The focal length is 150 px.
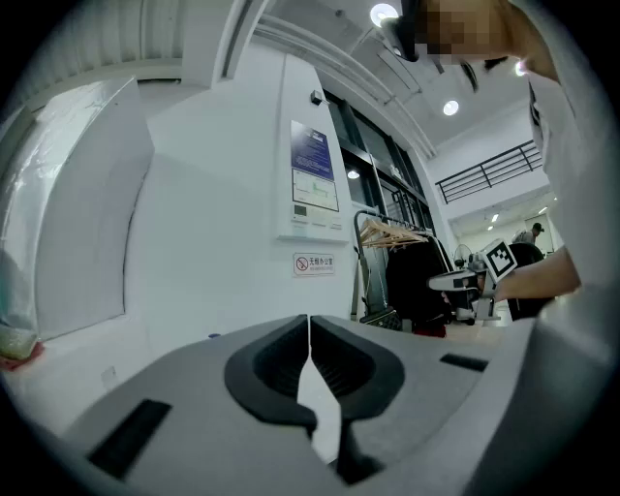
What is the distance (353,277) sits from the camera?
2.761 ft

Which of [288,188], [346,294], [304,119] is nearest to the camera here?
[288,188]

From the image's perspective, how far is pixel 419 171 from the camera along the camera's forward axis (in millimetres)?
4033

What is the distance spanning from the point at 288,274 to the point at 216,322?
350mm

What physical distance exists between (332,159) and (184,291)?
45.64 inches

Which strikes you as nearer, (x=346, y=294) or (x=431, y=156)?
(x=346, y=294)

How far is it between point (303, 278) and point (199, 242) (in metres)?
0.475

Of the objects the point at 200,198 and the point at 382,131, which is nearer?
the point at 200,198

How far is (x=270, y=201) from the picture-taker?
27.11 inches

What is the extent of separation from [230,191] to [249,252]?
0.293 m

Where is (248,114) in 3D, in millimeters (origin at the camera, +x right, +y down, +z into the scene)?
(-395, -861, 733)

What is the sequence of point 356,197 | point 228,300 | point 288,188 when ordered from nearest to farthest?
point 228,300
point 288,188
point 356,197

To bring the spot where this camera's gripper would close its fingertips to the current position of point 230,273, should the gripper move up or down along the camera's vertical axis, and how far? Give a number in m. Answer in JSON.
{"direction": "down", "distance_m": 0.058}

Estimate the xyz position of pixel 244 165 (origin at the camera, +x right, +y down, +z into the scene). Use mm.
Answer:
(-323, -405, 653)

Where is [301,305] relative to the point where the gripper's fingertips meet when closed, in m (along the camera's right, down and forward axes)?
(-0.038, 0.226, 0.532)

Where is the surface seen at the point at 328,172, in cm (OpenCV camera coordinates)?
(13.6, -48.0, 91.0)

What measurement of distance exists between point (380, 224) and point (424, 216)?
12.691ft

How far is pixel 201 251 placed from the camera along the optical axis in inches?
18.89

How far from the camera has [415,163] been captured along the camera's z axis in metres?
4.156

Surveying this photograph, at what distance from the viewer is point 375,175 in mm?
1958

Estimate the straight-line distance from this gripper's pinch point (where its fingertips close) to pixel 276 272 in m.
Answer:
0.539

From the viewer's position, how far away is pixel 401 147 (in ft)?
13.630

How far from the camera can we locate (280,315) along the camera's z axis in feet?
1.900

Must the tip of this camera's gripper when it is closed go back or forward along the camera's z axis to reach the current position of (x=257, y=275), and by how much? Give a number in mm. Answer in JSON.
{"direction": "forward", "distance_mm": 467}

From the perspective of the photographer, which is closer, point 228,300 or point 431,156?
point 228,300

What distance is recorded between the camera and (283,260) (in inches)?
25.82

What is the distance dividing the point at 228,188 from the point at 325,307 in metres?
0.740
